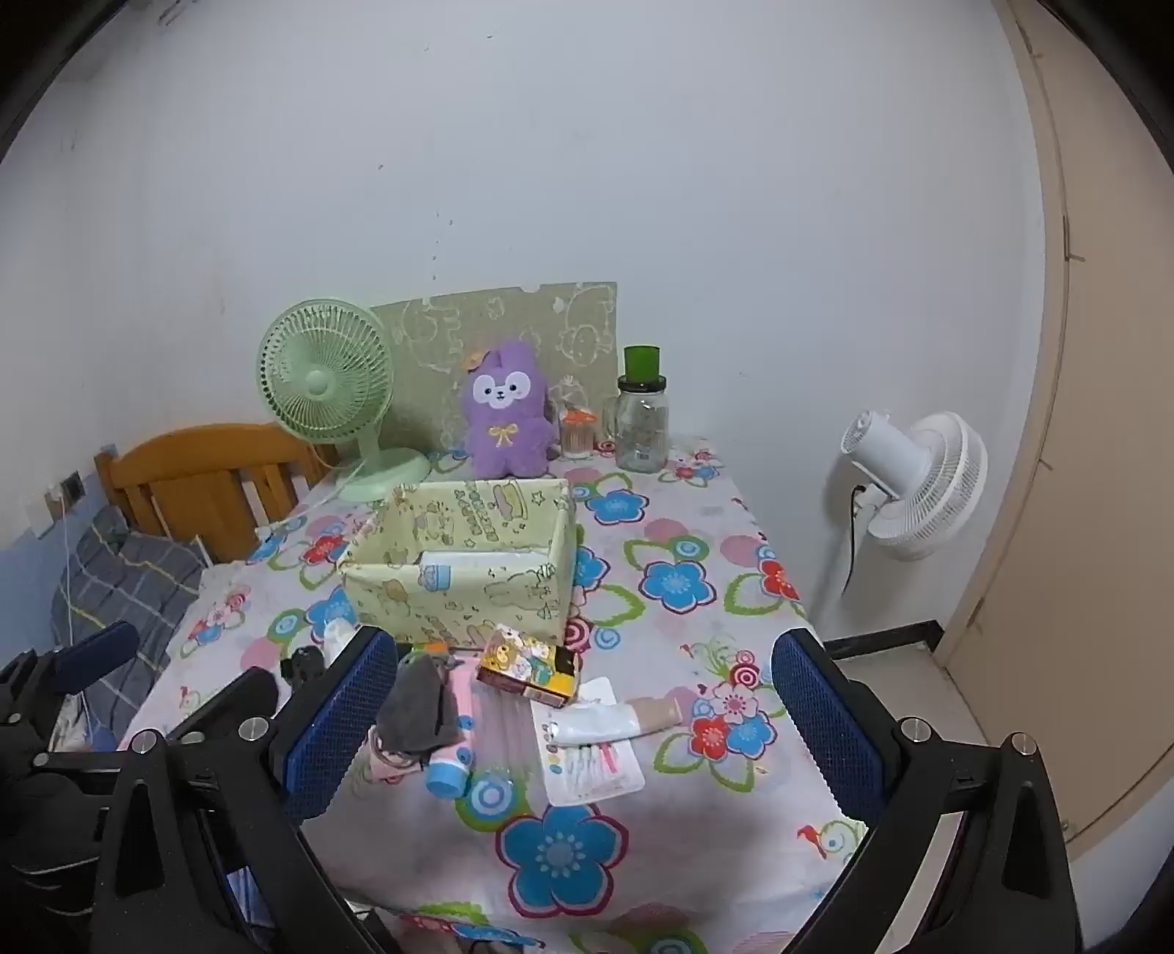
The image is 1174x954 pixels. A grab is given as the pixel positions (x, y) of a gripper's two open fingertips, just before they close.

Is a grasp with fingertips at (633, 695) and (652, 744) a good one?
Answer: Yes

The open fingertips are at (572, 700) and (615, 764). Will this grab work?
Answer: No

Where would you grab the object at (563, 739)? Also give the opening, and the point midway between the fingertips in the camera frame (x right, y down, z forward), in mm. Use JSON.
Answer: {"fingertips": [[606, 699], [627, 753]], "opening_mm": 52, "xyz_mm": [25, 168, 311]}

